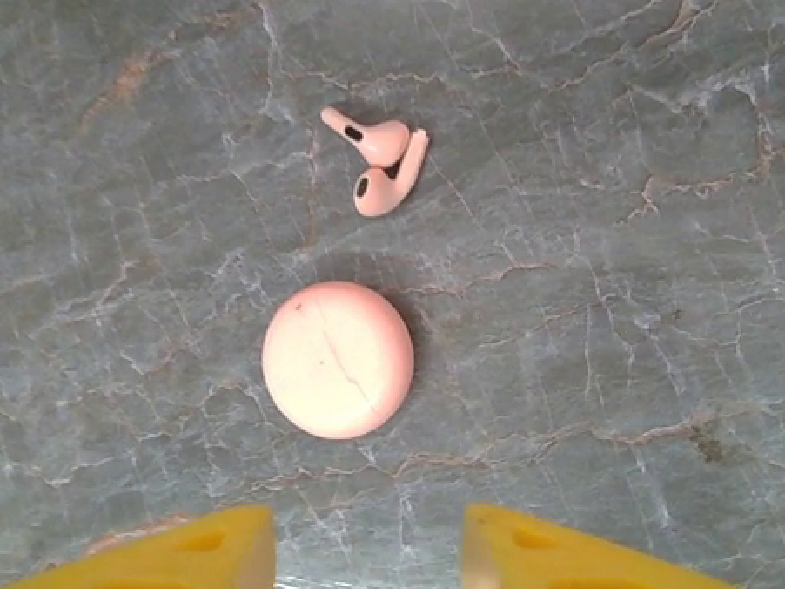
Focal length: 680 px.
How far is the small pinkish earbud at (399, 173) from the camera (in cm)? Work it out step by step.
Physical span ≈ 2.8 cm
Endpoints: (358, 207), (426, 153)
Apparent span = √((426 − 358)² + (207 − 153)²) = 87 px
Depth = focal length × physical span ÷ apparent span = 680 × 2.8 ÷ 87 = 21.9 cm
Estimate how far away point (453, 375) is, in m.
0.216
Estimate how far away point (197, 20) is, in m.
0.253
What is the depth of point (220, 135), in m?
0.248
